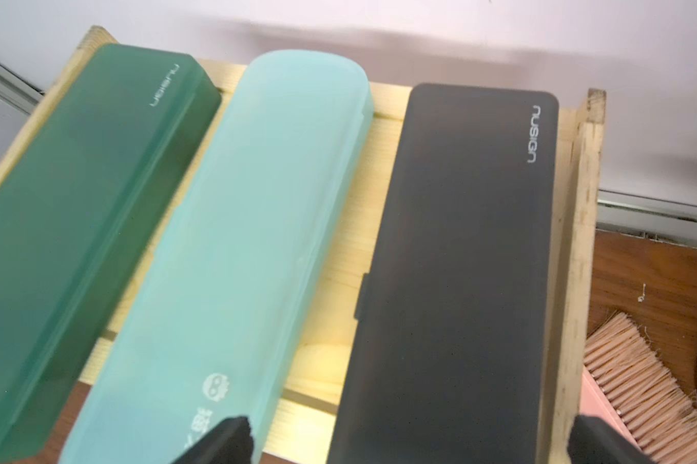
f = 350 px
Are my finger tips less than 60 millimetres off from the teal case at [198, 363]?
nope

